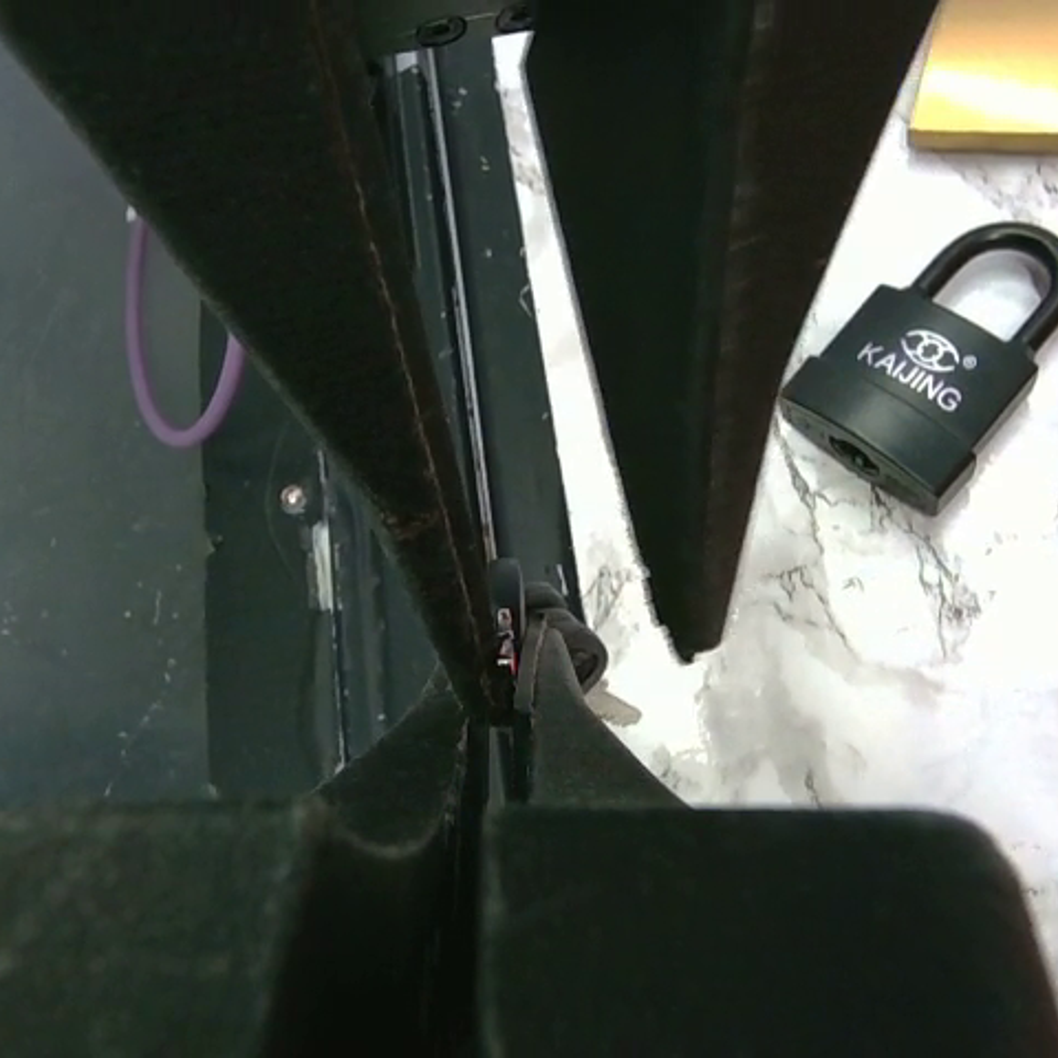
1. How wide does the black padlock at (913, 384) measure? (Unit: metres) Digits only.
0.052
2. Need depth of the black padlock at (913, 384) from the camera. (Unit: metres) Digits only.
0.242
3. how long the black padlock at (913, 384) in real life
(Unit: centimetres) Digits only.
8.9
